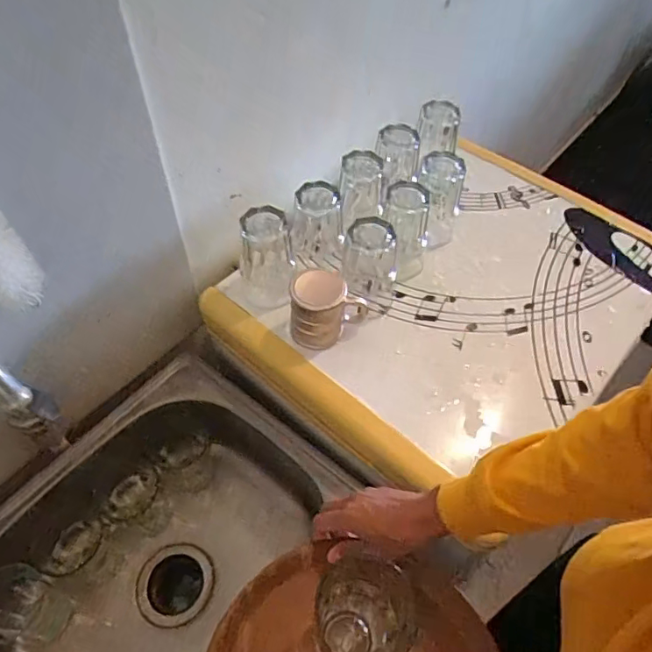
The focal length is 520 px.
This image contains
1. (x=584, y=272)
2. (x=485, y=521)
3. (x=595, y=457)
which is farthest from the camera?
(x=584, y=272)

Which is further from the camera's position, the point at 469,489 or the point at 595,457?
the point at 469,489

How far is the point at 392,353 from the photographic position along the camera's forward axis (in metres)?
0.716

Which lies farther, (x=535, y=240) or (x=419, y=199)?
(x=535, y=240)

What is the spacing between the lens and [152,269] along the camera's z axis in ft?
2.343

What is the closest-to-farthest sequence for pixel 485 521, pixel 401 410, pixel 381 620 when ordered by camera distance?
pixel 485 521 < pixel 381 620 < pixel 401 410

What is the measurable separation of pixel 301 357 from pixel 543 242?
0.448 m

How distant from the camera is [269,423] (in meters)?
0.748

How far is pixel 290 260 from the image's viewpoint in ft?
2.441

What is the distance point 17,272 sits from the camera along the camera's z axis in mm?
458

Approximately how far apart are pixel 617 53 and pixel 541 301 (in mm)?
1406

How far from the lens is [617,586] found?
0.448 meters

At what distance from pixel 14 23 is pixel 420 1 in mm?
466

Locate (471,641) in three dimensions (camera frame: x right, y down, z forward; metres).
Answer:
(0.145, 0.316, 0.519)

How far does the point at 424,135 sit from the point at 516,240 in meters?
0.238

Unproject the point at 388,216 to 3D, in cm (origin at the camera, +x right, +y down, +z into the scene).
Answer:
(9.0, -15.7, 74.0)

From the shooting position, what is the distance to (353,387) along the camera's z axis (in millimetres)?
672

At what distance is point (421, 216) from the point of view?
739 mm

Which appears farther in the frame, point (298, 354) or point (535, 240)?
point (535, 240)

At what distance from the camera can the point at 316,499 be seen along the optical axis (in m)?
0.718

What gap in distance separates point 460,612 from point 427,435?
0.191 meters

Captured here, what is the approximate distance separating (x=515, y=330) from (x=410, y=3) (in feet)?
1.502

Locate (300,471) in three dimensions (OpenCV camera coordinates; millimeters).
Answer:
(-36, 205, 726)
